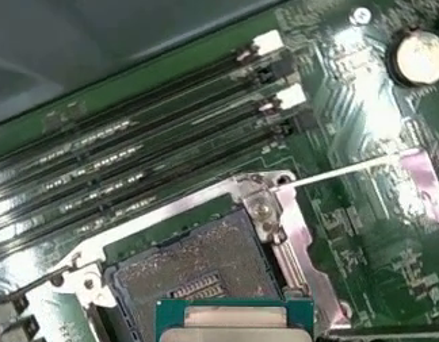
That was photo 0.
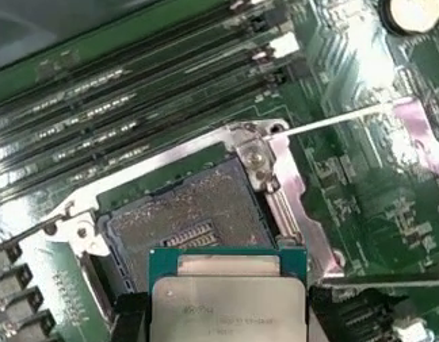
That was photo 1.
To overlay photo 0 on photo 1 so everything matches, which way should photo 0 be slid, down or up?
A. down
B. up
B
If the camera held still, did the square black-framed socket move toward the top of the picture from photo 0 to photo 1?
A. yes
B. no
A
